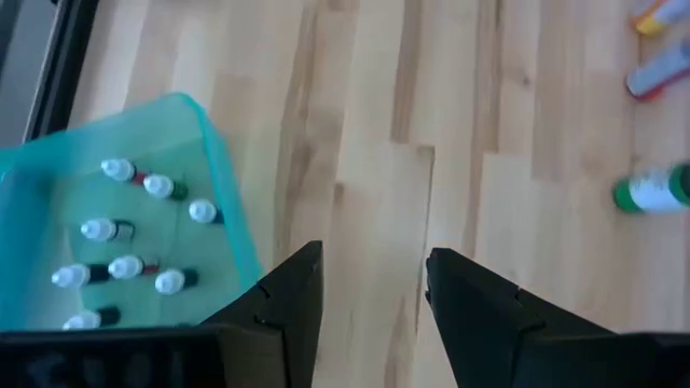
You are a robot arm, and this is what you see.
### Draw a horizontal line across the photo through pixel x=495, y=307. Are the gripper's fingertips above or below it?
above

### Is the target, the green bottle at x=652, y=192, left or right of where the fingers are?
right

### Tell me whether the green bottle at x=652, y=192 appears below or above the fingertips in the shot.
above

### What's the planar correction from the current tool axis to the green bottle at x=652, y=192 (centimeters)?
right: 22.6 cm; down: 3.2 cm

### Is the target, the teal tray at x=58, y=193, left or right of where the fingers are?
left

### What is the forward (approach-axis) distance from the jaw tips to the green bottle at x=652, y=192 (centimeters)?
15.7 cm

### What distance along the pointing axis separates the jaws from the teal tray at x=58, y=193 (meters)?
0.214 m

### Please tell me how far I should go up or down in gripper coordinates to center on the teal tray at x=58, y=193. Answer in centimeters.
down: 5.4 cm

